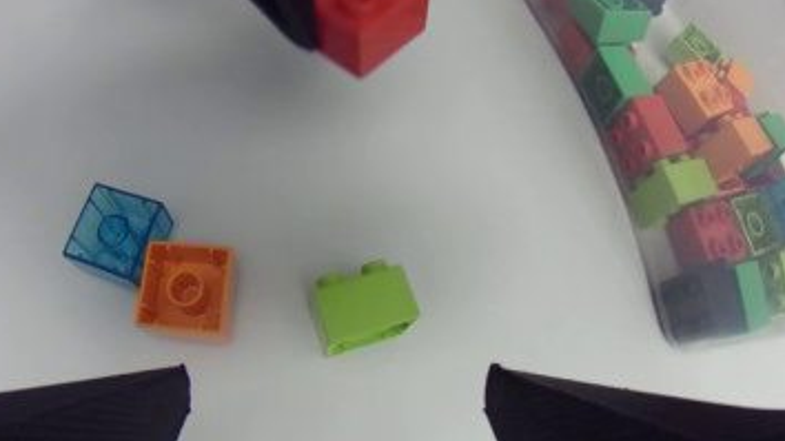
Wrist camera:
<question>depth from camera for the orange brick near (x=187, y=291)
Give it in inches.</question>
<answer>The depth of the orange brick near (x=187, y=291) is 7.0in.</answer>
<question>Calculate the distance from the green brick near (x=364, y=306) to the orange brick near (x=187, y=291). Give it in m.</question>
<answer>distance from the green brick near (x=364, y=306) to the orange brick near (x=187, y=291) is roughly 0.066m</answer>
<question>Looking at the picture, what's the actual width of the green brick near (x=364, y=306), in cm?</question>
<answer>The physical width of the green brick near (x=364, y=306) comes out to 2.3cm.</answer>
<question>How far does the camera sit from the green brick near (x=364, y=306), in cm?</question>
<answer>The camera is separated from the green brick near (x=364, y=306) by 16.2cm.</answer>
